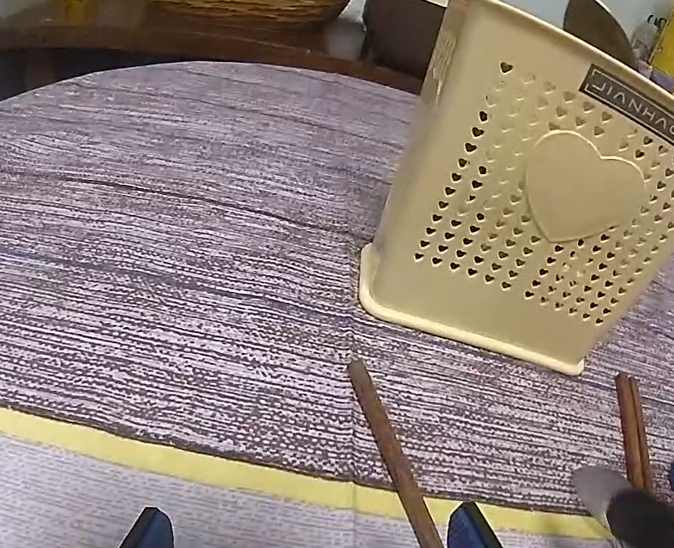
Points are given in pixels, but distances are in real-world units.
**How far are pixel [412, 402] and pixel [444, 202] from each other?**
About 8.4 centimeters.

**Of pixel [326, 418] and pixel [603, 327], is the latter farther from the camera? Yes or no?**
Yes.

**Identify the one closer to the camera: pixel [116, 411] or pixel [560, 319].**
I'd say pixel [116, 411].

